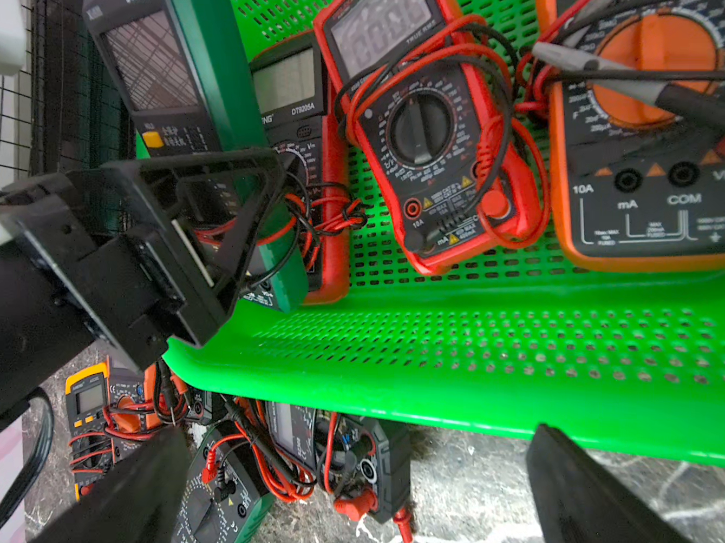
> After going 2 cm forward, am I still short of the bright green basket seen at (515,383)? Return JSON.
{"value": true}
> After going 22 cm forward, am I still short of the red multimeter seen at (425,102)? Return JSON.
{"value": false}
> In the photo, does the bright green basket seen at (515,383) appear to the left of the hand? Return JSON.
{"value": false}
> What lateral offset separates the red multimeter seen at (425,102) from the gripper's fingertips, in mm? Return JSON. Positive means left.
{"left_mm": -36}
